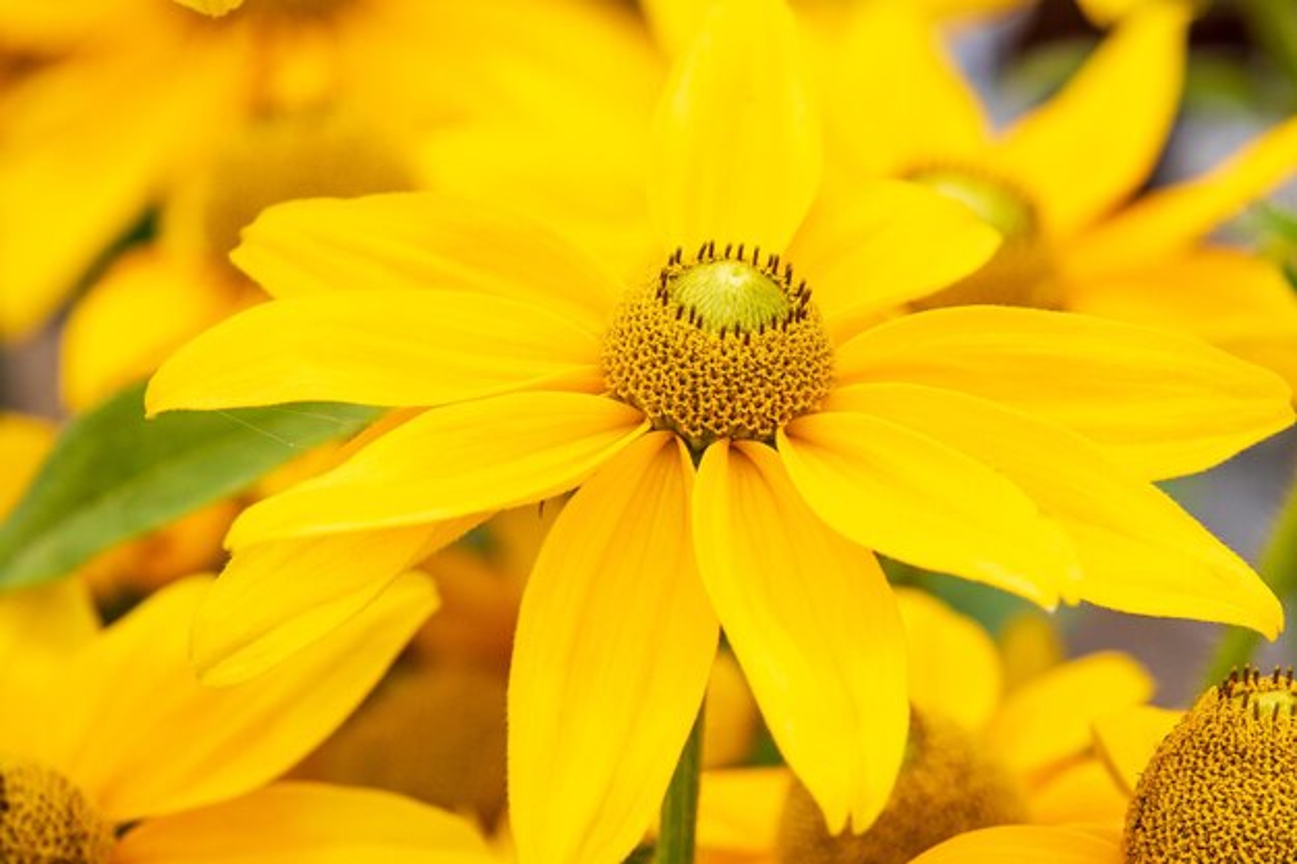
* **the disc floret at (719, 347) breadth (cm):** 2
* **longest extent of the yellow petal at (378, 353) (cm):** 4
* **viewer distance to the disc floret at (719, 347) (cm):** 30
* **real distance the yellow petal at (378, 353) to the disc floret at (719, 347) (cm):** 3
